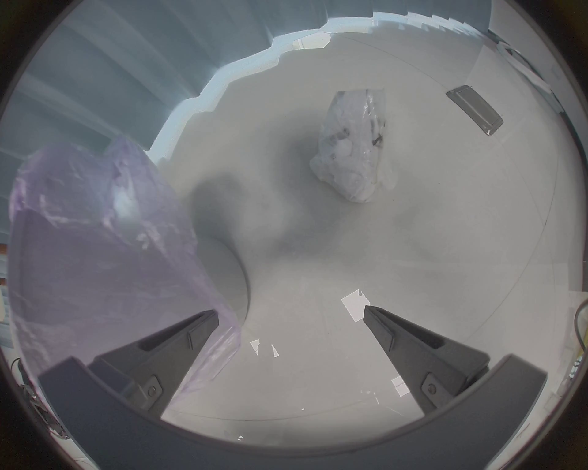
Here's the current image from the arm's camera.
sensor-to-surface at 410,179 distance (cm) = 18
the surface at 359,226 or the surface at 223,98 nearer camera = surface at 359,226
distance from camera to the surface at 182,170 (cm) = 31
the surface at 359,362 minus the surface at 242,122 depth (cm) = -11
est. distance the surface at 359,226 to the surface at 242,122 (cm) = 30
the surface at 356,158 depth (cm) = 15
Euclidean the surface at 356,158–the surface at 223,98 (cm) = 41
